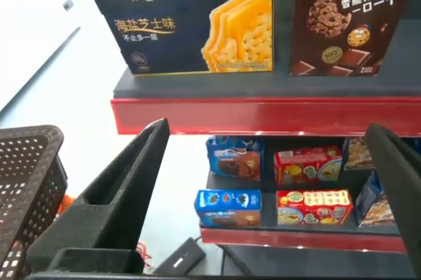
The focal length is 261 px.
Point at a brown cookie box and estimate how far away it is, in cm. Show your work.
Pixel: (345, 35)
Edge pixels: (291, 38), (391, 38)
Size in the image = 391 − 291 = 100 px
Real size ≈ 8.3 cm
Distance = focal length × real size ÷ size in the image = 261 × 8.3 ÷ 100 = 21.7 cm
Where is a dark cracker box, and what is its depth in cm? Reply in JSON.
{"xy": [191, 35], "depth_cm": 24.1}
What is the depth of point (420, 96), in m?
0.237
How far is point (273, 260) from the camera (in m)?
0.897
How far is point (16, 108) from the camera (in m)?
1.506
